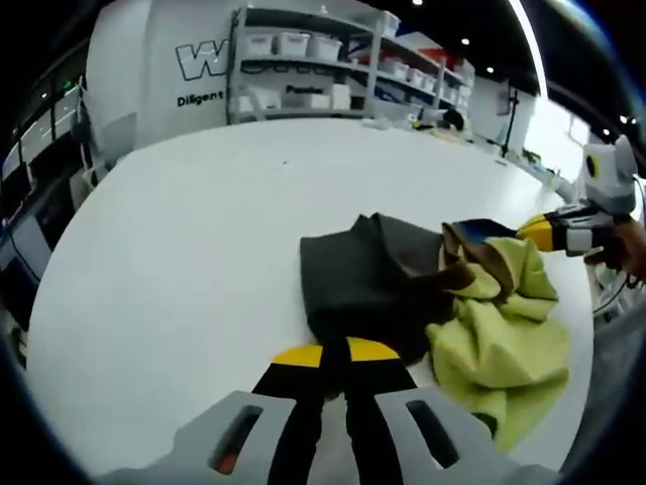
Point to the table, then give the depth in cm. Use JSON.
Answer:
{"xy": [202, 232], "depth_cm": 19.7}

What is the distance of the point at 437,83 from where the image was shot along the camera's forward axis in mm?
2401

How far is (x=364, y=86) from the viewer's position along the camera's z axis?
251.9 cm

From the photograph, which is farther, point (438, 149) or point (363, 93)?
point (363, 93)

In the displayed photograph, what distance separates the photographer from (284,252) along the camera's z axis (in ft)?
0.612

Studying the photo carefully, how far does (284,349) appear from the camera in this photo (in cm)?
11.9

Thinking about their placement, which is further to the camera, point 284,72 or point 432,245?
point 284,72

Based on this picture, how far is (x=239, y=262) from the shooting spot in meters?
0.172

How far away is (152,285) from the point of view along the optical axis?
13.7 cm

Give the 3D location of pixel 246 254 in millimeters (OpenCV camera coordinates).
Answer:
(-71, 11, 180)

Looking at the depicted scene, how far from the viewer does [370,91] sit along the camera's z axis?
6.586ft

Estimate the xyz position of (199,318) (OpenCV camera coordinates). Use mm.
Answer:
(-91, 54, 126)

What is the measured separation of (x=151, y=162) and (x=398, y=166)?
609 millimetres

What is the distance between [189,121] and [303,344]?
2.545m

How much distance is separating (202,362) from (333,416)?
0.085m

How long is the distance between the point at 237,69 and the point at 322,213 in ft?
6.193

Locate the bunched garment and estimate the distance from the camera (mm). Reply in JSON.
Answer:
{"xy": [485, 323], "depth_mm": 96}

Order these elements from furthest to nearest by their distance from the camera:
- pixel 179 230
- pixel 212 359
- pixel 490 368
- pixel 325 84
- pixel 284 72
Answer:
pixel 325 84
pixel 284 72
pixel 179 230
pixel 212 359
pixel 490 368

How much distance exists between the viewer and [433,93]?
2512 mm
